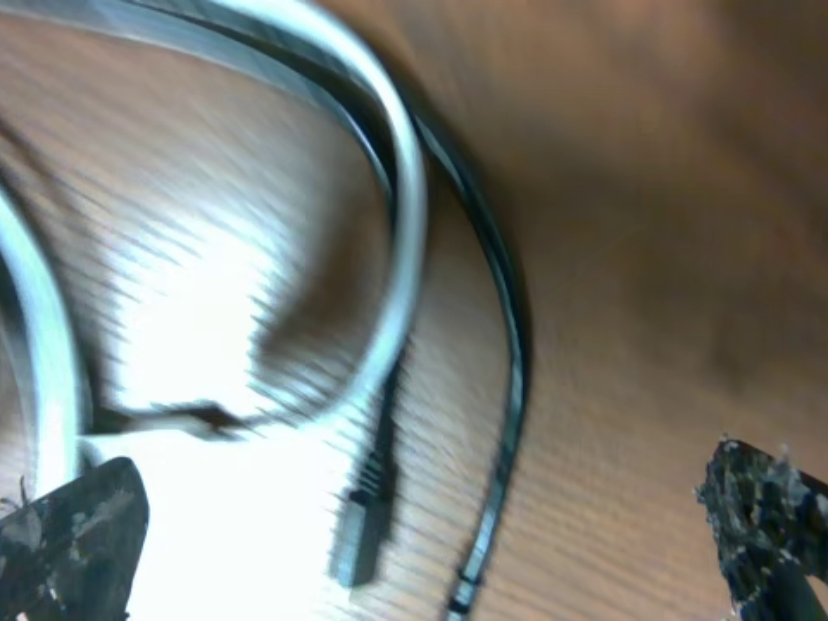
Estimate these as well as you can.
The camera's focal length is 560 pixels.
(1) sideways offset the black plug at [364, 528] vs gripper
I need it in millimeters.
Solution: Left 11 millimeters.
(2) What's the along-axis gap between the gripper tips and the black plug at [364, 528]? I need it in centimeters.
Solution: About 2.6 centimeters.
